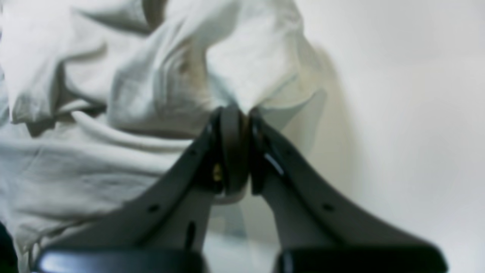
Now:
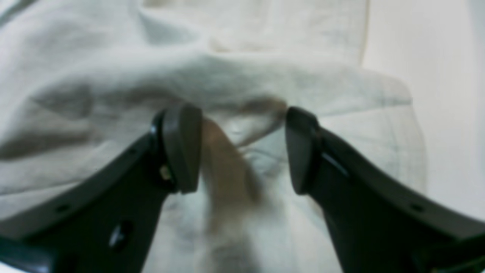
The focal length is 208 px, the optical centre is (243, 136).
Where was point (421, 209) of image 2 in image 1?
on the gripper
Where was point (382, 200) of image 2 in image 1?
on the gripper
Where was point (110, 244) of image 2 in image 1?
on the gripper
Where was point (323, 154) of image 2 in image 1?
on the gripper
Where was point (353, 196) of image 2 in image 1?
on the gripper
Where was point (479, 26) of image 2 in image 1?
out of view
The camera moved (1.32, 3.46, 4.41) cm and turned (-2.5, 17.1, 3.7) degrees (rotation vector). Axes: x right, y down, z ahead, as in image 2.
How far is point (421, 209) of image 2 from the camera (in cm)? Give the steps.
In image 1: it moves with the camera, so can't triangulate
Depth by eye ~ 5.1 cm
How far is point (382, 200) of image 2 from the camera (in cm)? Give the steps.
In image 1: it moves with the camera, so can't triangulate
Depth by eye ~ 5.5 cm
